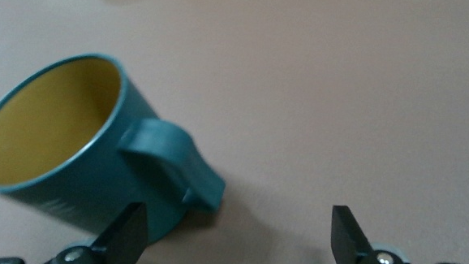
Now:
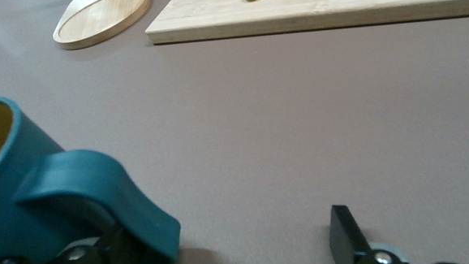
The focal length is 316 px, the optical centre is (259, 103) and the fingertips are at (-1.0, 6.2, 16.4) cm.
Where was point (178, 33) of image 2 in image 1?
out of view
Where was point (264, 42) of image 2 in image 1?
out of view
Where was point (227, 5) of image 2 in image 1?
out of view
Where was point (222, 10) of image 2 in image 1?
out of view
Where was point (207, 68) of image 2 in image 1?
[230, 16]
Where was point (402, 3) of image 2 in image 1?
out of view
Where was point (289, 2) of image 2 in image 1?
out of view
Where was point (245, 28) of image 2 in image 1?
out of view
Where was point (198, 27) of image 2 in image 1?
out of view
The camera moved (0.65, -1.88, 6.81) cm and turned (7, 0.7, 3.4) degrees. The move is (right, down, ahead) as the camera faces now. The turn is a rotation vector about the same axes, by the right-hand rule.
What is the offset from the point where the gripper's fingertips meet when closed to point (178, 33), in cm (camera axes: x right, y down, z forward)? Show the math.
Same point in image 1: out of view, so can't triangulate
Estimated depth ~ 32.0 cm
Right of the camera = (x - centre x) * depth / focal length = (178 - 259) * 32.0 / 316 = -8.2 cm
Down from the camera = (y - centre y) * depth / focal length = (33 - 103) * 32.0 / 316 = -7.1 cm
From the fingertips = (right, down, depth) - fingertips = (-8.2, -7.1, 32.0) - (-1.0, 6.2, 16.4) = (-7.2, -13.3, 15.6) cm
Between the fingers? no
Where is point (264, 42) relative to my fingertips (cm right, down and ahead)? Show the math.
Same point in image 1: out of view, so can't triangulate
Estimated depth ~ 28.5 cm
Right of the camera = (x - centre x) * depth / focal length = (264 - 259) * 28.5 / 316 = 0.5 cm
Down from the camera = (y - centre y) * depth / focal length = (42 - 103) * 28.5 / 316 = -5.5 cm
From the fingertips = (right, down, depth) - fingertips = (0.5, -5.5, 28.5) - (-1.0, 6.2, 16.4) = (1.5, -11.7, 12.1) cm
Between the fingers? no
